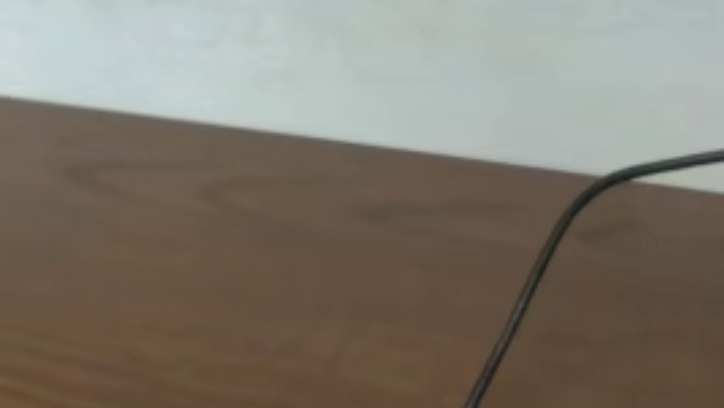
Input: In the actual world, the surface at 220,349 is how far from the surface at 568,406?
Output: 6.3 inches.
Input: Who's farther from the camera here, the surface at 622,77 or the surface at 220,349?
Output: The surface at 622,77.
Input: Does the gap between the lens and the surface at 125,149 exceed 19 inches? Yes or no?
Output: Yes.
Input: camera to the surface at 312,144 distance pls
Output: 24.3 inches.
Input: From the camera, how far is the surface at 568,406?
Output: 14.3 inches.
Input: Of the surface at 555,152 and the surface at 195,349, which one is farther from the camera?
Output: The surface at 555,152.
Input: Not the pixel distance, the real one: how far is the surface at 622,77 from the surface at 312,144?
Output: 8.5 inches.
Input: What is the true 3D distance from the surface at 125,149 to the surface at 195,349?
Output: 9.6 inches.
